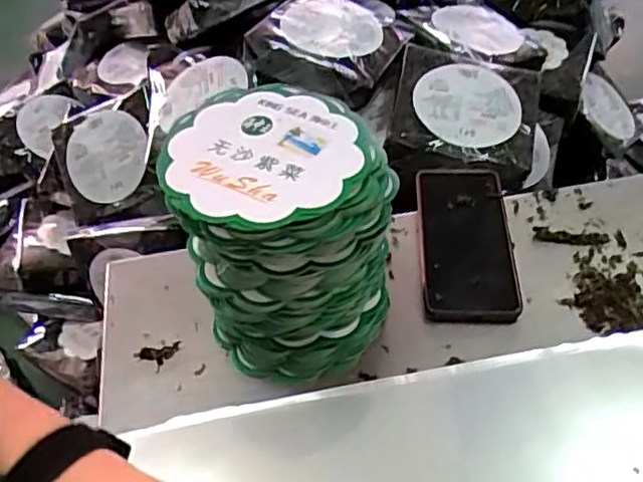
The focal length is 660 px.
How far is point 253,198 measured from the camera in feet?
1.35

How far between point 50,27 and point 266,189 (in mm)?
1447

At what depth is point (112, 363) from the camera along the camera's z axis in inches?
20.66

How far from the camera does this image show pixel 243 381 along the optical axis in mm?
501

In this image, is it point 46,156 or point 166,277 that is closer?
point 166,277

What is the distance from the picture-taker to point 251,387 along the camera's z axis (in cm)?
49.7

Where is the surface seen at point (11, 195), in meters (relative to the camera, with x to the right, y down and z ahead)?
(-0.579, -0.085, 1.241)

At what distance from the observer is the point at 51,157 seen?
111.6 cm

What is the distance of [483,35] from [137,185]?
2.067 ft

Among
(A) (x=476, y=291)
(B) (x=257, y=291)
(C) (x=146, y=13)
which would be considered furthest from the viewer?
(C) (x=146, y=13)

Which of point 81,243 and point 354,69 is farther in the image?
point 81,243

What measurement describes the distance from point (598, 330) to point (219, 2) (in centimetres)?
69.4

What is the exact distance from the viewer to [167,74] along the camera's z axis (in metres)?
1.03

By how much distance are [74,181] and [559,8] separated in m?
0.88

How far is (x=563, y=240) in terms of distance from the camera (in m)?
0.58

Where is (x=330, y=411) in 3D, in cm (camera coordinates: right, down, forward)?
(0.6, 12.1, 47.0)

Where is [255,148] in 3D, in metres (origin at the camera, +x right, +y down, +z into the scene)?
(-0.044, -0.062, 0.442)

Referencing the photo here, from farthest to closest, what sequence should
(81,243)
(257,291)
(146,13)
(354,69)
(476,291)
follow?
(146,13)
(81,243)
(354,69)
(476,291)
(257,291)

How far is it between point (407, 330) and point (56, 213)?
2.724 ft

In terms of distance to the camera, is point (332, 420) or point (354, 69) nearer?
point (332, 420)

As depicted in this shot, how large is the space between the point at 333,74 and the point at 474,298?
18.00 inches

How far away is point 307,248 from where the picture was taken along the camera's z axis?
413 millimetres

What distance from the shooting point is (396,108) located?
2.990 ft
